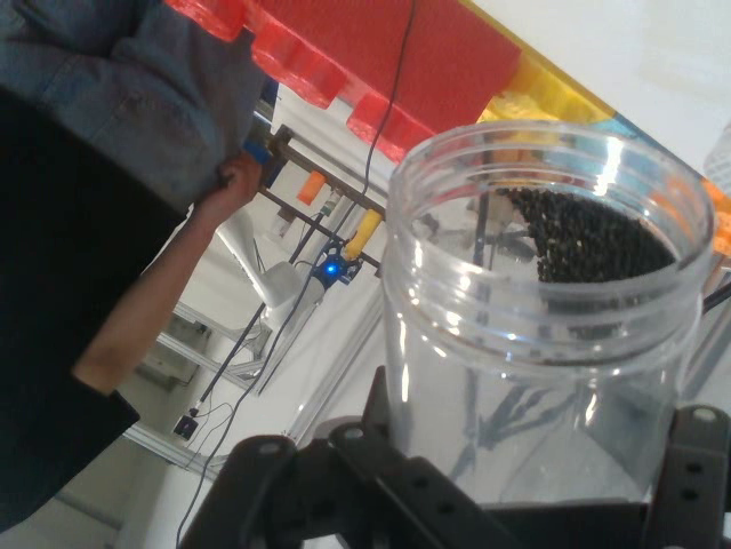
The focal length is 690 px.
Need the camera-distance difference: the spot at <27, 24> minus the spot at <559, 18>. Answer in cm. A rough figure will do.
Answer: Around 38 centimetres
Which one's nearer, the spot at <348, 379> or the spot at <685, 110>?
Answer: The spot at <685, 110>
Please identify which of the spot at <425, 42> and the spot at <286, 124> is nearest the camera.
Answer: The spot at <425, 42>
